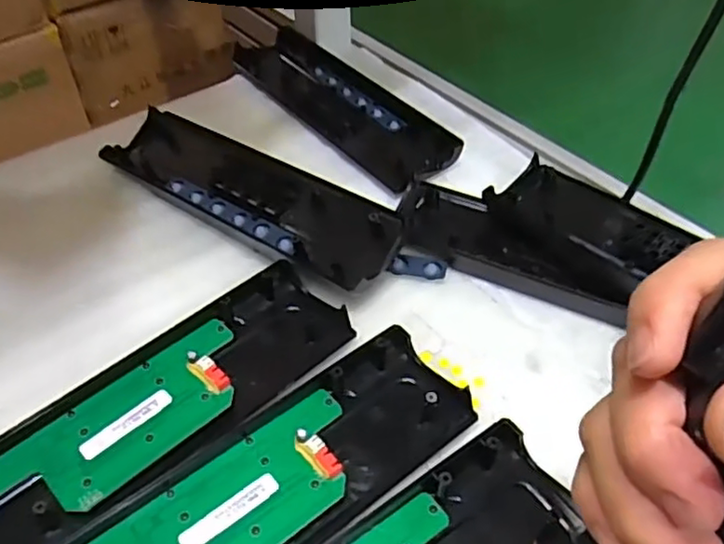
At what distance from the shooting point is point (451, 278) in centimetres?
41.0

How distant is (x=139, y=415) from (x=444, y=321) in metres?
0.180

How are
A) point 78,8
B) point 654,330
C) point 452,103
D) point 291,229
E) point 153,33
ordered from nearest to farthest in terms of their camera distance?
point 654,330 → point 291,229 → point 452,103 → point 78,8 → point 153,33

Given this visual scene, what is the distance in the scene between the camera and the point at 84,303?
0.409 meters

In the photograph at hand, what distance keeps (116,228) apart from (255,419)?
0.641 feet

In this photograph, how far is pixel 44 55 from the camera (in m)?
0.925

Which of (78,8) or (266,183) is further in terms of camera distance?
(78,8)

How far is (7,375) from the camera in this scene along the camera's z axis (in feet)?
1.211

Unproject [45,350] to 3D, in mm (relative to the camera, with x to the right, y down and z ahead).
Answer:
(-191, 47, 384)

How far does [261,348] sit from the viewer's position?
37.5 centimetres

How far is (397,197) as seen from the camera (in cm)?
45.2

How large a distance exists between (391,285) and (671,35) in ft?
2.714

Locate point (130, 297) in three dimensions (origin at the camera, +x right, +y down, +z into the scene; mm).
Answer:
(-150, 17, 413)

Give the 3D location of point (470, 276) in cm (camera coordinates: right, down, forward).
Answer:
(7.0, 0.3, 41.0)

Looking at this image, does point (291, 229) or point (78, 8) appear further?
point (78, 8)

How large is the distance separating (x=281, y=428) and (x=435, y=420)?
0.269ft

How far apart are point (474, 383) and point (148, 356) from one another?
0.598ft

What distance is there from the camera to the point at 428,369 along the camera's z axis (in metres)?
0.358

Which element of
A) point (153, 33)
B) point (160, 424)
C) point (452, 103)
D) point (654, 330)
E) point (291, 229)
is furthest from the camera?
point (153, 33)

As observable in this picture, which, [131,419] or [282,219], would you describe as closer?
[131,419]

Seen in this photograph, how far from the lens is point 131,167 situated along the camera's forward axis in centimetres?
47.5

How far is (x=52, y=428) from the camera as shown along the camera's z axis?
0.322m

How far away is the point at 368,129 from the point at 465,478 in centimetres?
30.4
